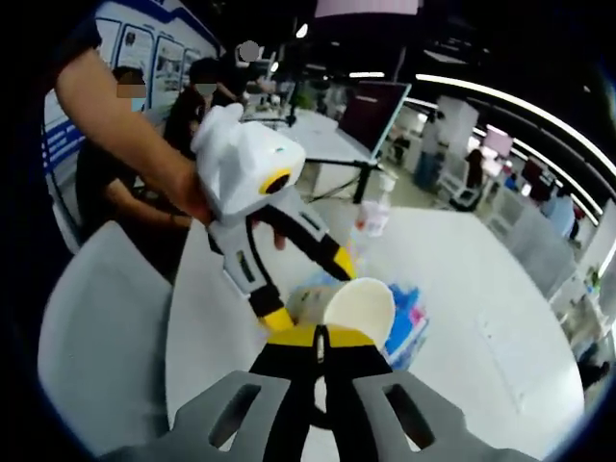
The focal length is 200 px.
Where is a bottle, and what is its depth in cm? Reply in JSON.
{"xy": [372, 217], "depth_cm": 36.3}
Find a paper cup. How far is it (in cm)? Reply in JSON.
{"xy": [358, 303], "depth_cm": 13.6}
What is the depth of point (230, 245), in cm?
14.9
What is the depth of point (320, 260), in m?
0.205
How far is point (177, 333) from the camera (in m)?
0.218
